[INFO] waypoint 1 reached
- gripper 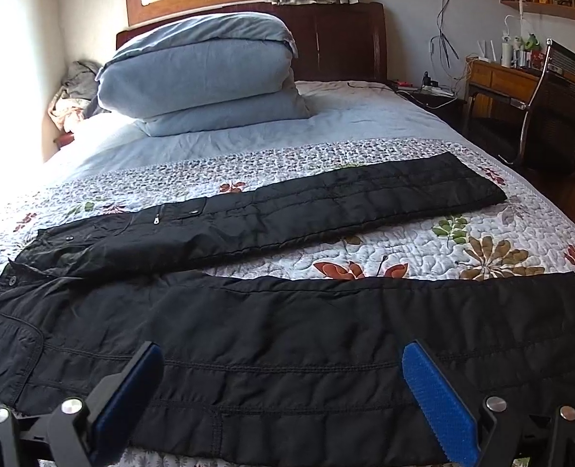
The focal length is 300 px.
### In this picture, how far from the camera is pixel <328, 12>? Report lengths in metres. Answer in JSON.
{"estimate_m": 1.31}

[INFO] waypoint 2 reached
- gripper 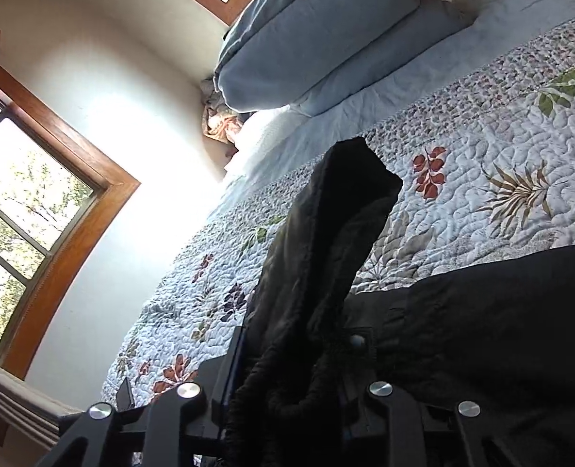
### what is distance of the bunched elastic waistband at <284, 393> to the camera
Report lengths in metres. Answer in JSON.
{"estimate_m": 0.08}

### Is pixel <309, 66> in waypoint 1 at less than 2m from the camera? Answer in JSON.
{"estimate": true}

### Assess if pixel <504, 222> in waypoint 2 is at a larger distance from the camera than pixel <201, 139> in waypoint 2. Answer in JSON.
{"estimate": false}

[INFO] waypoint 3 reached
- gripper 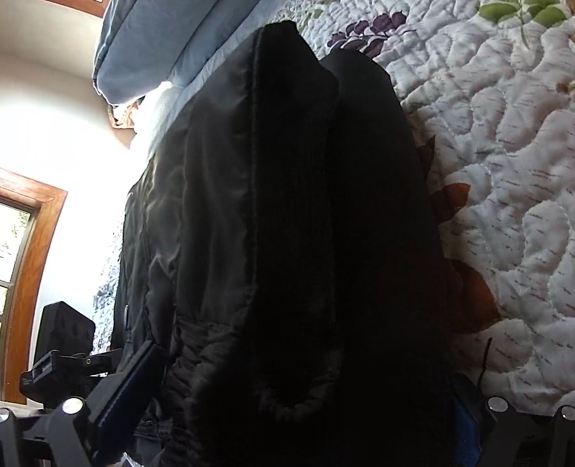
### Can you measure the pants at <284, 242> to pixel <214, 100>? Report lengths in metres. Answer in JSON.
{"estimate_m": 0.05}

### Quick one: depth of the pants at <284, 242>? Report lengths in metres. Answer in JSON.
{"estimate_m": 0.07}

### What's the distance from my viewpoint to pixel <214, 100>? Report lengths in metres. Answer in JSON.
{"estimate_m": 0.09}

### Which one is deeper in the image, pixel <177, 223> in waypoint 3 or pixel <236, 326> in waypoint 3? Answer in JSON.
{"estimate": "pixel <177, 223> in waypoint 3"}

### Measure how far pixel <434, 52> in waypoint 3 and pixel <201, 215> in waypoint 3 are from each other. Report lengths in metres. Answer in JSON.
{"estimate_m": 0.15}

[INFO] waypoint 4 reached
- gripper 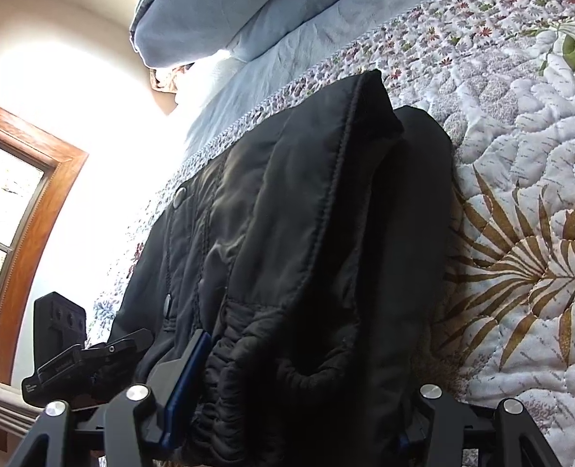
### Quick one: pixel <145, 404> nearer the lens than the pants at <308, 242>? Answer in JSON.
{"estimate": true}

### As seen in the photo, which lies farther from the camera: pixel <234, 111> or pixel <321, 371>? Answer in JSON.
{"estimate": "pixel <234, 111>"}

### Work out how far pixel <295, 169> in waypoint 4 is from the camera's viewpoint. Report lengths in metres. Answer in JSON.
{"estimate_m": 0.10}

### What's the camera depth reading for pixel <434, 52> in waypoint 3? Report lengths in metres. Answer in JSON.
{"estimate_m": 0.13}

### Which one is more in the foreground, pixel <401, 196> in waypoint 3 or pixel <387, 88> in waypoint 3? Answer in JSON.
{"estimate": "pixel <401, 196> in waypoint 3"}

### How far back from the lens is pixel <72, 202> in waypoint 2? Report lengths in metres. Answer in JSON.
{"estimate_m": 1.48}

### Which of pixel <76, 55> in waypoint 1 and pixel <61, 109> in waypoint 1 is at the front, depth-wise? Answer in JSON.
{"estimate": "pixel <61, 109> in waypoint 1"}

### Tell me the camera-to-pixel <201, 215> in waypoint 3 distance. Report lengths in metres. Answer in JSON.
{"estimate_m": 0.08}

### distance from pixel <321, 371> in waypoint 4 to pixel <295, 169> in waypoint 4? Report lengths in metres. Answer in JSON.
{"estimate_m": 0.07}

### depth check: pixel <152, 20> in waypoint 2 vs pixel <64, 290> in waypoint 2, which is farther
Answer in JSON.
{"estimate": "pixel <152, 20> in waypoint 2"}

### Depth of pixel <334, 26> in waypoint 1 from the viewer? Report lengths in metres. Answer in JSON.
{"estimate_m": 1.36}

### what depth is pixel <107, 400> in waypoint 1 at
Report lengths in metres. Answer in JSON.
{"estimate_m": 0.06}

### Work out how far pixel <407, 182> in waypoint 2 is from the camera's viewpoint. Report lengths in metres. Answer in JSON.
{"estimate_m": 0.34}

